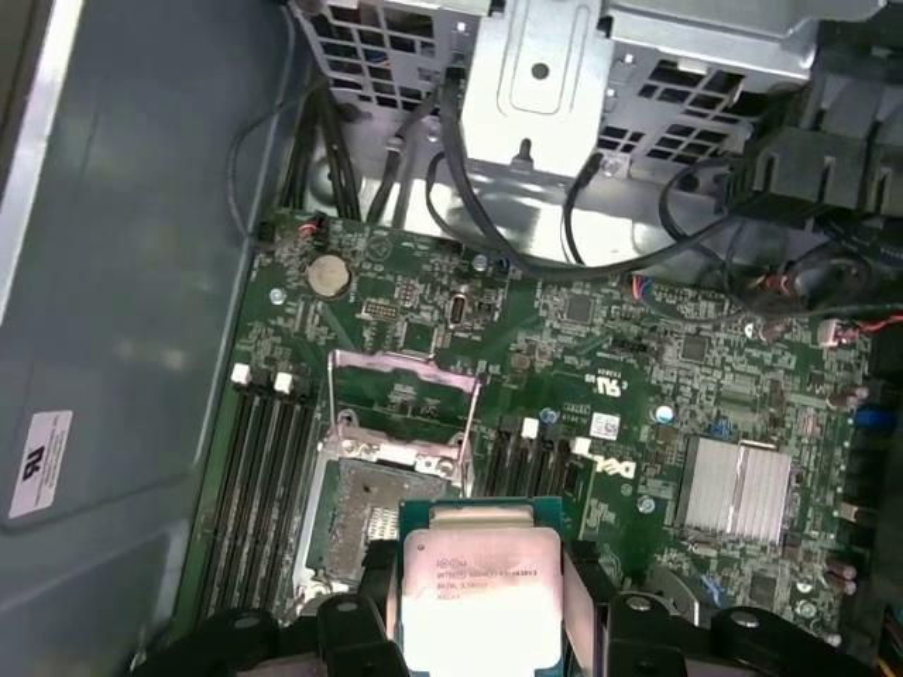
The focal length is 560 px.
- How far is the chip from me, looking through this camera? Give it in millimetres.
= 150
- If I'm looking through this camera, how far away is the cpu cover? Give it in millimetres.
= 271
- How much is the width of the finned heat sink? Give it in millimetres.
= 46
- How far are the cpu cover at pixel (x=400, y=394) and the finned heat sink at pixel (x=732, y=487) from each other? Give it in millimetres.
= 160
